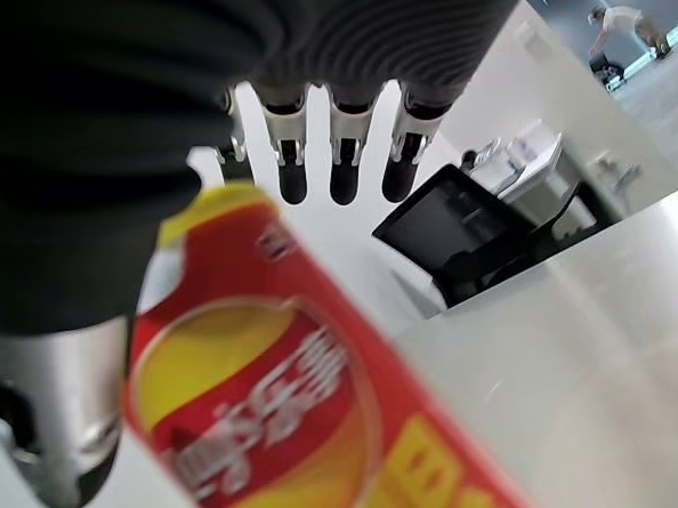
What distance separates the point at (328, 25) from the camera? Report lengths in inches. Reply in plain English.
Close to 2.6 in.
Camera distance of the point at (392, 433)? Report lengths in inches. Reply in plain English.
It's roughly 5.0 in from the lens.
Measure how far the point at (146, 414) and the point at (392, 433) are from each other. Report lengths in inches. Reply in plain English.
Roughly 3.4 in in a straight line.
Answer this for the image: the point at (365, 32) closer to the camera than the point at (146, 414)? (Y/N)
Y.
